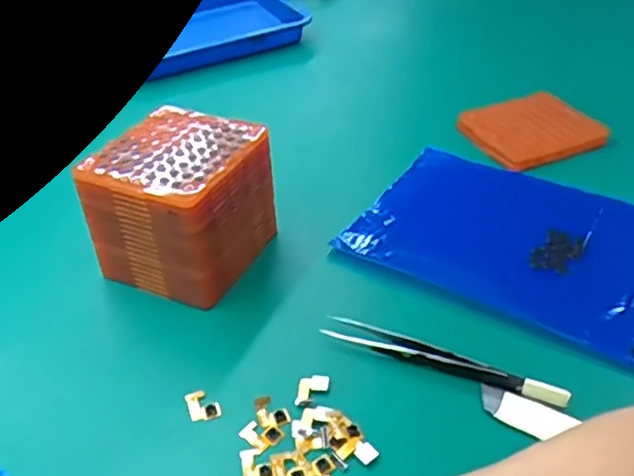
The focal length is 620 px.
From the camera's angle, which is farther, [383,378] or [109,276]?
[109,276]

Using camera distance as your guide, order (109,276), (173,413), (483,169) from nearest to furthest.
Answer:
(173,413) → (109,276) → (483,169)

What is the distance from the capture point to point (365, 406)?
1.018 feet

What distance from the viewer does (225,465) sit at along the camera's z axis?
29.0 cm

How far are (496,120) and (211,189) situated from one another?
10.83 inches

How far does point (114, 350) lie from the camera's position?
348 millimetres

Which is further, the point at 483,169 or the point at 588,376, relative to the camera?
the point at 483,169

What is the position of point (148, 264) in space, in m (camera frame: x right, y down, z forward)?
(-0.099, 0.015, 0.368)

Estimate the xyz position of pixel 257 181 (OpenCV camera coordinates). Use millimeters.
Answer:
(-37, -35, 386)

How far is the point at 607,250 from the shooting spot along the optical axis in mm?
396

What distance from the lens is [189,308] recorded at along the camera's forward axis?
1.227ft

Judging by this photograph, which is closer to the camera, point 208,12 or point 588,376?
point 588,376

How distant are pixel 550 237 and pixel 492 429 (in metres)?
0.154

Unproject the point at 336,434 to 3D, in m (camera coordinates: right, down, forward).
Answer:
(0.009, 0.094, 0.297)

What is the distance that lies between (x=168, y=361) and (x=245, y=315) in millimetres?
54

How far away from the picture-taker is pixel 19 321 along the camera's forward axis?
38.2 cm

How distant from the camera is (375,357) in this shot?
33.3 cm

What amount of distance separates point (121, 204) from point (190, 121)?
0.077 m

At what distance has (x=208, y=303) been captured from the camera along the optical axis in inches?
14.62

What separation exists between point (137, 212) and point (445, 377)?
0.617 ft

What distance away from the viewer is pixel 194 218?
33.6 centimetres

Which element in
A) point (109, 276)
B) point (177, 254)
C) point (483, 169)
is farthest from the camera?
point (483, 169)

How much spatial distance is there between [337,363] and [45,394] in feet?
0.508
